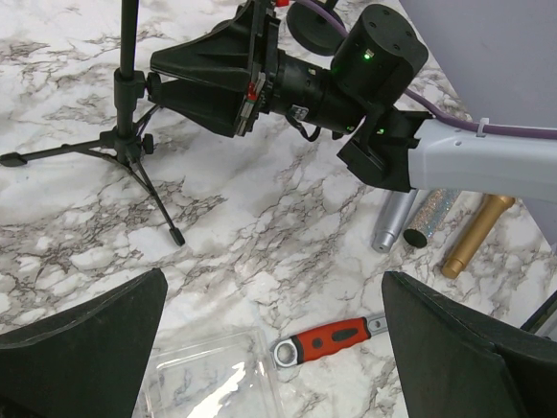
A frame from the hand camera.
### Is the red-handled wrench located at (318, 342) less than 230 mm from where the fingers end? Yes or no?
No

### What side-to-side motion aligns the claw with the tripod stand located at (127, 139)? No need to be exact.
Left by 16 cm

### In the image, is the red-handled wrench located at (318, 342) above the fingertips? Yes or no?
No

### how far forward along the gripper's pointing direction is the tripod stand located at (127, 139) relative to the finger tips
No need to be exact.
24 cm

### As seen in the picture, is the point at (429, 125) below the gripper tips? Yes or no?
No

